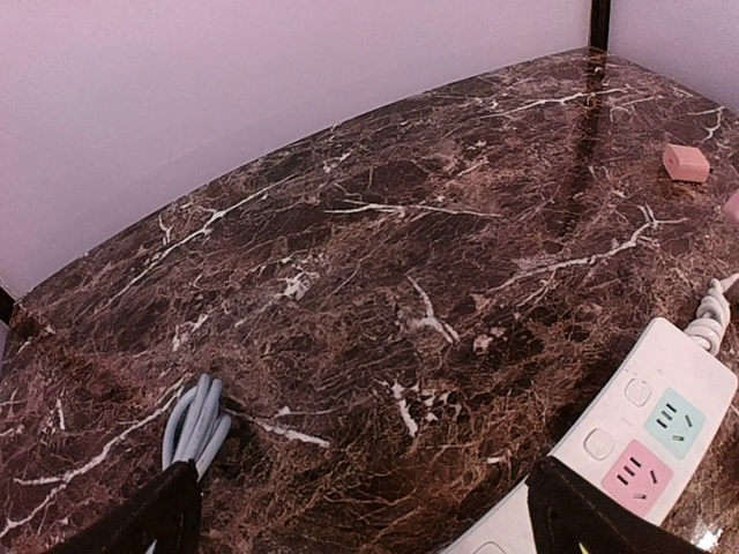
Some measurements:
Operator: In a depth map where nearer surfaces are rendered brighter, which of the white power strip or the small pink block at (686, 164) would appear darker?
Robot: the small pink block
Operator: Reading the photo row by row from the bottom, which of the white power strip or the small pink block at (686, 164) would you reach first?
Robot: the white power strip
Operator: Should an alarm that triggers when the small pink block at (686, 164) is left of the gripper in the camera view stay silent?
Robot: yes
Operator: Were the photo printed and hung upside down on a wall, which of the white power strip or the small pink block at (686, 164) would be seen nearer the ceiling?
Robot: the white power strip
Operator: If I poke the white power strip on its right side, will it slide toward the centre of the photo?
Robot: yes
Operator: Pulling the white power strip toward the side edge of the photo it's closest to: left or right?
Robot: right
